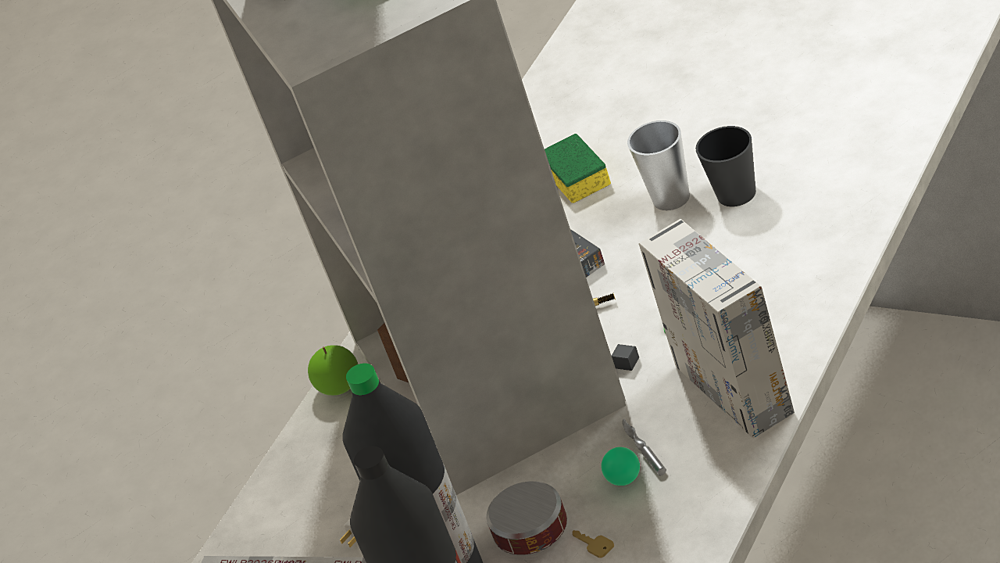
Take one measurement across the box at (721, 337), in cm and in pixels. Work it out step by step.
Physical span ≈ 24.4 cm
Edge pixels: (688, 225), (751, 436)
Span in the image = √((751 − 688)² + (436 − 225)²) = 220 px
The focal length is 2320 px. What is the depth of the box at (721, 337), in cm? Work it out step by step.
Distance = focal length × physical span / span in the image = 2320 × 24.4 / 220 = 257.3 cm
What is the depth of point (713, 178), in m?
2.865
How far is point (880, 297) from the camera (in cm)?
407.2
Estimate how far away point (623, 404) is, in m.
2.673
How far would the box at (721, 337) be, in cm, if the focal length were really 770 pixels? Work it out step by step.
Distance = focal length × physical span / span in the image = 770 × 24.4 / 220 = 85.4 cm
